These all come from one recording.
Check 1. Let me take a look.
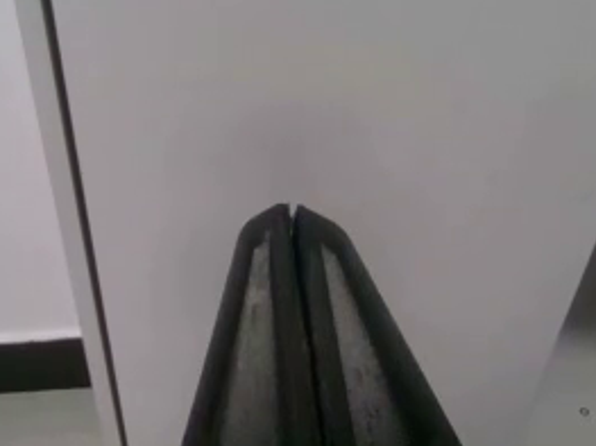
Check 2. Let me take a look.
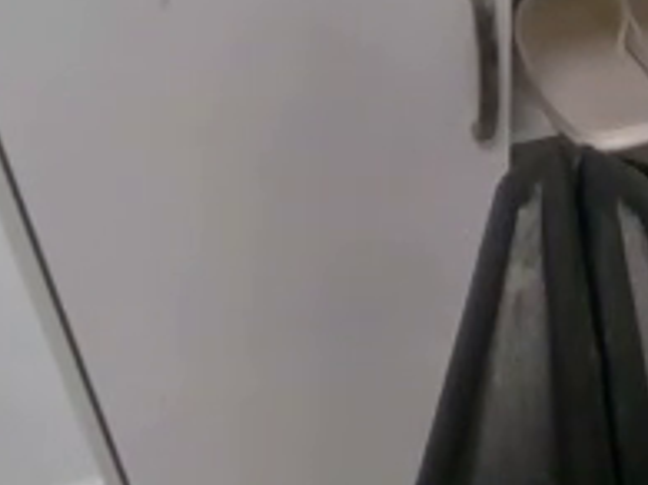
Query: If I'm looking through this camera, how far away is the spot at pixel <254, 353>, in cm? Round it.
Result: Close to 63 centimeters.
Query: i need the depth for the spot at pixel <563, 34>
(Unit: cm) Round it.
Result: Depth: 71 centimeters.
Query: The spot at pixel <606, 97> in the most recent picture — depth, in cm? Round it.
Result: Roughly 67 centimeters.
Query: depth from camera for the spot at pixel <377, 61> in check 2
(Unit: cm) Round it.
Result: Estimated at 53 centimeters.
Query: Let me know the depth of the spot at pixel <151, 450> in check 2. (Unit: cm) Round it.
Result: Looks like 66 centimeters.
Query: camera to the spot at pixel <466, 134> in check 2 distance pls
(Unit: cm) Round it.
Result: I'd estimate 57 centimeters.
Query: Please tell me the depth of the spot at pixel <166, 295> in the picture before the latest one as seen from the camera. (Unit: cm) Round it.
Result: Around 35 centimeters.
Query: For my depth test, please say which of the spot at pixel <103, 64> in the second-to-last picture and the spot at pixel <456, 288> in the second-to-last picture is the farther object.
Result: Probably the spot at pixel <456, 288> in the second-to-last picture.
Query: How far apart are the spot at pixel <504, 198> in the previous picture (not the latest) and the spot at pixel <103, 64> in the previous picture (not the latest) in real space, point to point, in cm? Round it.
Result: 19 centimeters or so.
